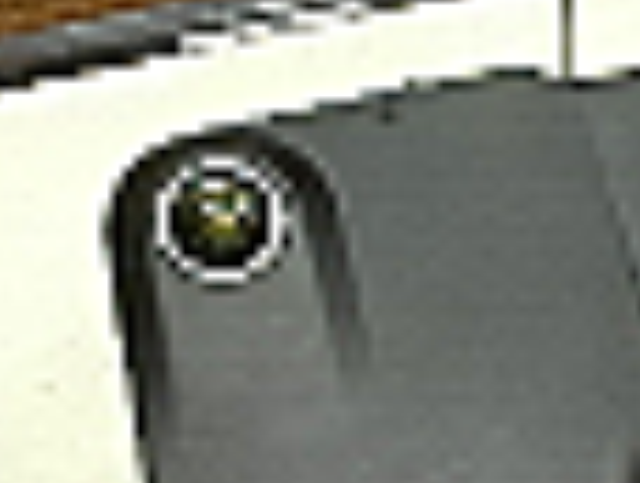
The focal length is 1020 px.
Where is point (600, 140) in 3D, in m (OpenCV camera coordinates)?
(0.144, -0.053, 0.517)

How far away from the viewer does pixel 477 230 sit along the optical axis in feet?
1.534

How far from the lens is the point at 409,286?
460 millimetres

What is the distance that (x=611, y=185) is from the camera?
0.505 meters

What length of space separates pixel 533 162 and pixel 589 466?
0.147m

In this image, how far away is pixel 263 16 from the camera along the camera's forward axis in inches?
31.63

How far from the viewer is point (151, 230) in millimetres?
471

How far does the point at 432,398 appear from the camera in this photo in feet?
1.439

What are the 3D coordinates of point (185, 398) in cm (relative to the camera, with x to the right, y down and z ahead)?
(-5.4, 6.7, 44.7)

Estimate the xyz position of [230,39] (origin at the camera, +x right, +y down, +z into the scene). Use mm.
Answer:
(-60, -147, 799)

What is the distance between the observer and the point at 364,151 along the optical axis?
486 mm

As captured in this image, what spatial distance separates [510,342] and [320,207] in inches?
4.18

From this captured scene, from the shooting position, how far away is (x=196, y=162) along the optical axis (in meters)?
0.481

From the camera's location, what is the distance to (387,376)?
1.459 ft
